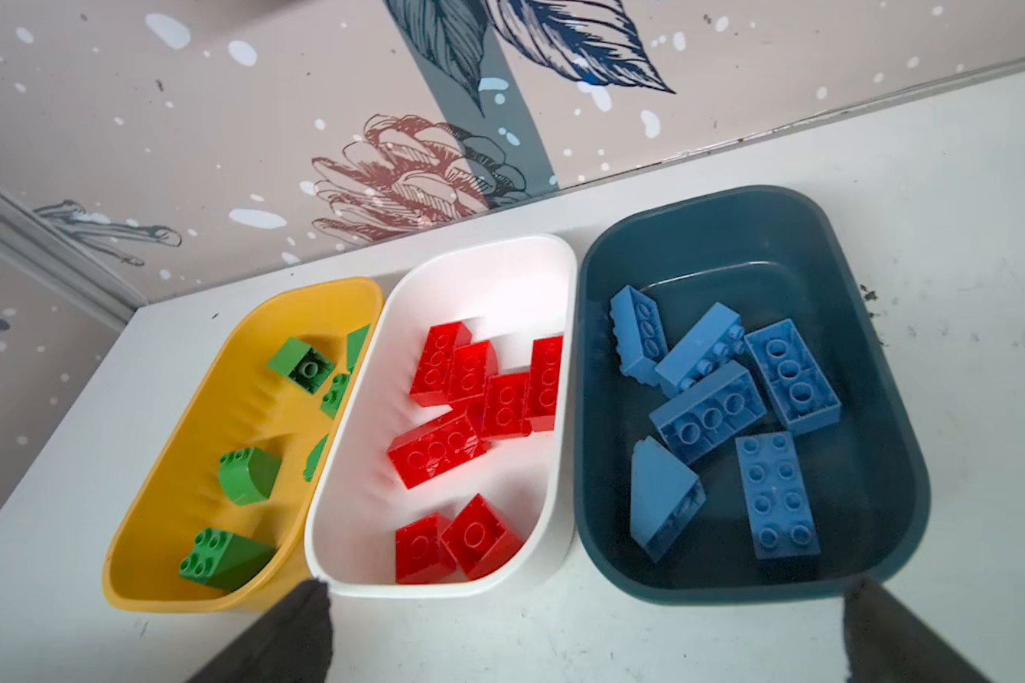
1. Of the two upright gridlines in a rule-of-thirds overlay, which one, right or left, is more distant from the dark teal plastic tub located at <745, 248>?
left
2. If you rotated the image a full 360 degrees, which side of the small green studded brick located at <225, 560> would the light blue studded plastic brick located at <806, 404> be on, left or right?
right
3. If a laser dot intended for the light blue studded plastic brick located at <806, 404> fell on the small green studded brick located at <225, 560>, would the dot be off to the right or left of where it should be?
left
